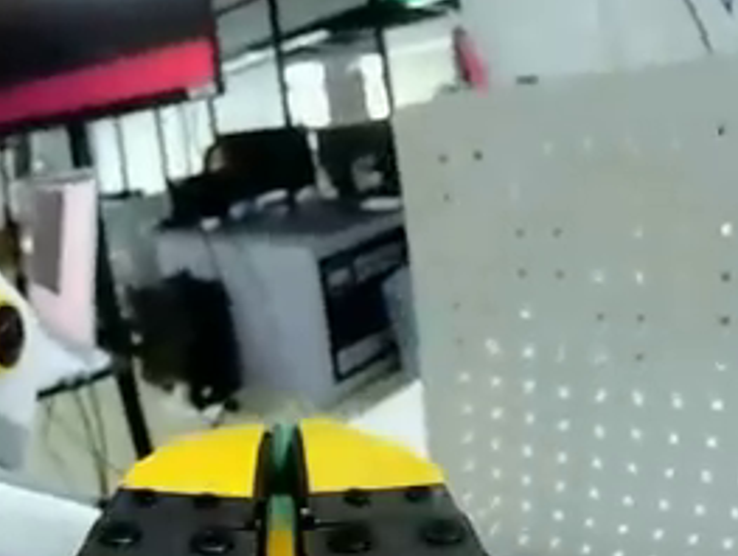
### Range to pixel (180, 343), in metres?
Its depth is about 2.567 m.

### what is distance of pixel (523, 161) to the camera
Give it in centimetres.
Around 34.6 cm.

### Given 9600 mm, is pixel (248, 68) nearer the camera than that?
Yes

